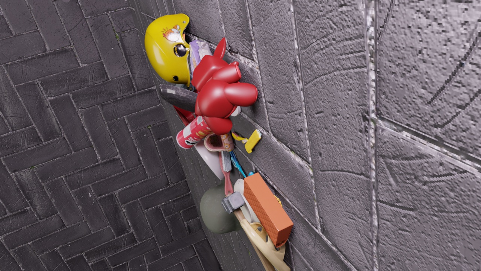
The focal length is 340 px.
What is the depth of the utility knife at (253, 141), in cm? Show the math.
Edge pixels: (259, 131), (246, 151)
Real size parallel to the image plane ≈ 6.4 cm
Size in pixels = √((259 − 246)² + (151 − 131)²) = 24 px
Depth = focal length × real size ÷ size in pixels = 340 × 6.4 ÷ 24 = 90.7 cm
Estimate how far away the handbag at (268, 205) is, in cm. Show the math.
Edge pixels: (247, 176), (287, 240)
Real size parallel to the image plane ≈ 20.1 cm
Size in pixels = √((287 − 247)² + (240 − 176)²) = 75 px
Depth = focal length × real size ÷ size in pixels = 340 × 20.1 ÷ 75 = 91.1 cm
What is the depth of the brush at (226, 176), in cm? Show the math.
Edge pixels: (222, 151), (228, 196)
Real size parallel to the image plane ≈ 15.9 cm
Size in pixels = √((228 − 222)² + (196 − 151)²) = 45 px
Depth = focal length × real size ÷ size in pixels = 340 × 15.9 ÷ 45 = 120.1 cm
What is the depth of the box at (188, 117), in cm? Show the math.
Edge pixels: (185, 89), (190, 146)
Real size parallel to the image plane ≈ 22.1 cm
Size in pixels = √((190 − 185)² + (146 − 89)²) = 57 px
Depth = focal length × real size ÷ size in pixels = 340 × 22.1 ÷ 57 = 131.8 cm
